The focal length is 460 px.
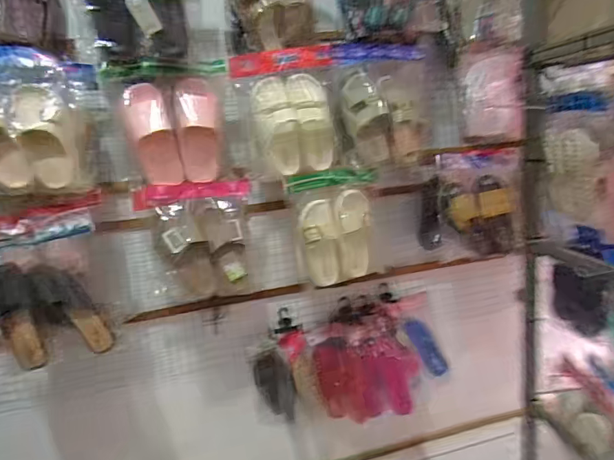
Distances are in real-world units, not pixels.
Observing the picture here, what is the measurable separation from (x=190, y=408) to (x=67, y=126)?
36.35 inches

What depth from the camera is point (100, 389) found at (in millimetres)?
1411

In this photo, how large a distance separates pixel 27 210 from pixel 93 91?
0.35m

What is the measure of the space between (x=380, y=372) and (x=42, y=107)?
1.16 metres

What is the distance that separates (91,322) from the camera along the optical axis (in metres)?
1.07

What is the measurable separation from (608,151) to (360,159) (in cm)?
58.8

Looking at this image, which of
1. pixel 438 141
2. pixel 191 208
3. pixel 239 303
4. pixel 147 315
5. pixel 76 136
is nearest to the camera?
pixel 76 136

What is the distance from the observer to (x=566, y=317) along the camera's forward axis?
103.3 centimetres

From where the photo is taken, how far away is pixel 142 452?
4.735ft

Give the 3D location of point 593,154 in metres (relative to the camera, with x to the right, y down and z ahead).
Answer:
(0.568, -0.150, 0.920)

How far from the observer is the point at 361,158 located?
1.29 m

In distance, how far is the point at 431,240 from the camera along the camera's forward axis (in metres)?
1.45

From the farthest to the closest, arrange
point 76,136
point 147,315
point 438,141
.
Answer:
1. point 438,141
2. point 147,315
3. point 76,136

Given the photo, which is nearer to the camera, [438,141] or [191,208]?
[191,208]

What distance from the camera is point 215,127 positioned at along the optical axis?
1.20m

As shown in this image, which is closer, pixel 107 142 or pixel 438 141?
pixel 107 142

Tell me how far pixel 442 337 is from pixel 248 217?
82.3 centimetres

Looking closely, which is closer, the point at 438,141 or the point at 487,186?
the point at 487,186

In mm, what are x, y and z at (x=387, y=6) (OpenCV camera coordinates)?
(219, -606, 1257)

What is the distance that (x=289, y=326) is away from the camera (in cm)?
151.0

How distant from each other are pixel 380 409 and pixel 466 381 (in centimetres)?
35.4

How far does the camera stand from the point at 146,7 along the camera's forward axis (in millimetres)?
1064

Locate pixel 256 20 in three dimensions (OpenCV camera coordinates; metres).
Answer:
(-0.128, -0.529, 1.170)
